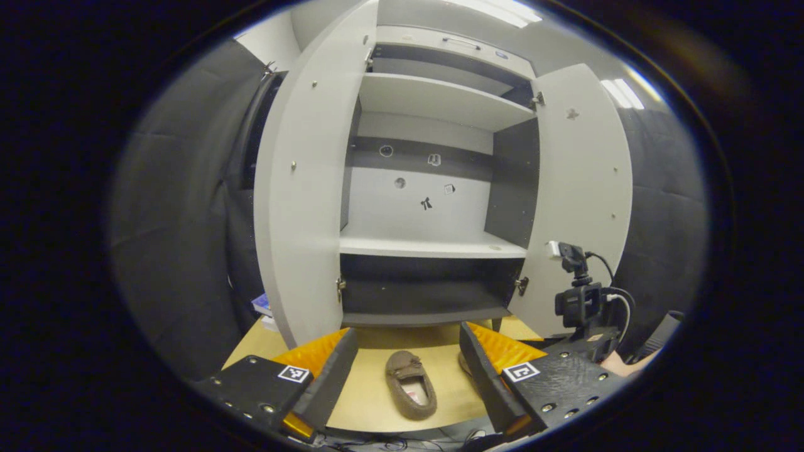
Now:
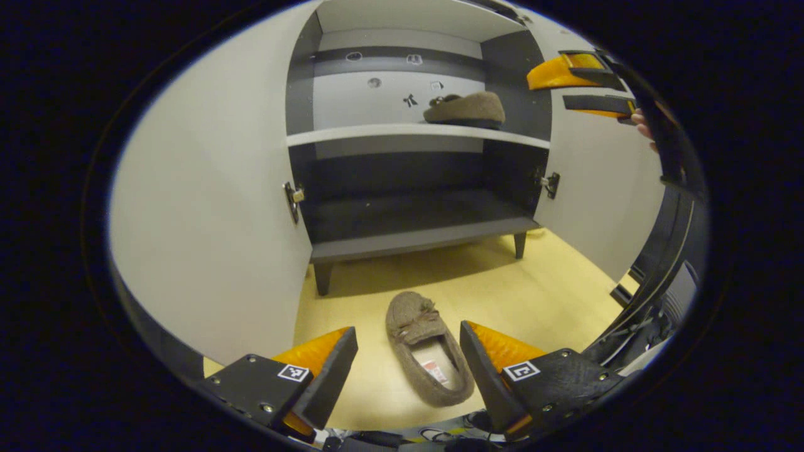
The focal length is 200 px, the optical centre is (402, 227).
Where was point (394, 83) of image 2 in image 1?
[415, 185]
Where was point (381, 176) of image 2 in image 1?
[396, 264]
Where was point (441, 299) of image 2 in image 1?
[426, 357]
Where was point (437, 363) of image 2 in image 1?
[416, 392]
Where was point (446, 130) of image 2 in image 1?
[443, 254]
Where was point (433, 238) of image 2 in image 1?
[425, 319]
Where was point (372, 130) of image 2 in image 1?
[395, 253]
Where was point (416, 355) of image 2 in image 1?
[403, 386]
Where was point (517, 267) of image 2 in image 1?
hidden
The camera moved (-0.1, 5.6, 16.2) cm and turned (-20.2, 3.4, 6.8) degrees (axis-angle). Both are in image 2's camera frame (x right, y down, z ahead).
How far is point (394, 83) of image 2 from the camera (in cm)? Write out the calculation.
Same point in image 1: (415, 185)
Lens distortion: too large to triangulate
Depth: about 37.6 cm
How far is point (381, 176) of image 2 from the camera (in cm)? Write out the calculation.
Same point in image 1: (396, 264)
Lens distortion: too large to triangulate
Depth: about 47.0 cm
